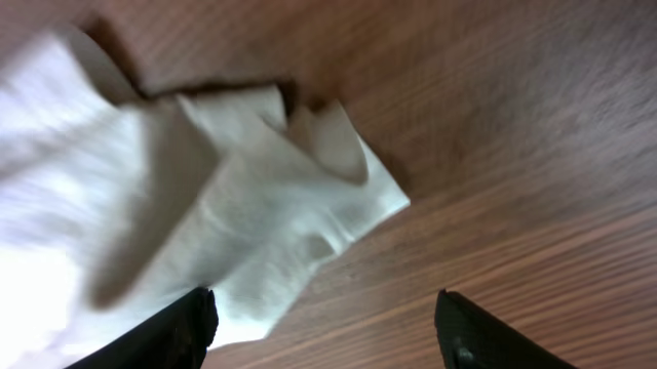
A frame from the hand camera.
What is the separation between the fingertips and the fabric near 171,196 in centimeters? Digits only.
Answer: 7.2
